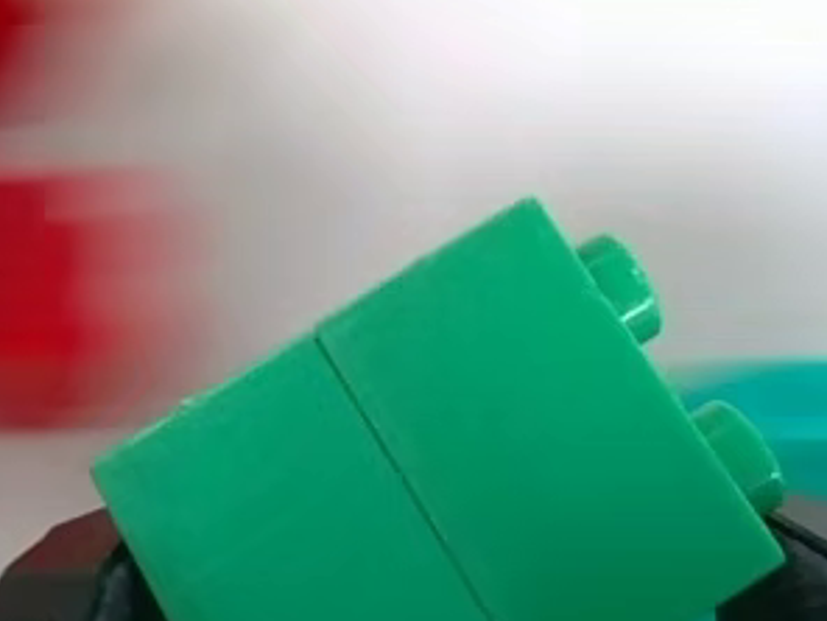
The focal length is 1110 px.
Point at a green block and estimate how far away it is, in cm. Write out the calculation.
Position in the image: (585, 504)
Endpoints: (432, 519), (660, 378)
Span in the image = √((660 − 432)² + (519 − 378)²) = 268 px
Real span ≈ 2.0 cm
Distance from the camera = focal length × real span / span in the image = 1110 × 2.0 / 268 = 8.3 cm
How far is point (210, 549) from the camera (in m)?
0.082
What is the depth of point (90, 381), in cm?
17.6
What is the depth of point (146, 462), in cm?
8.3
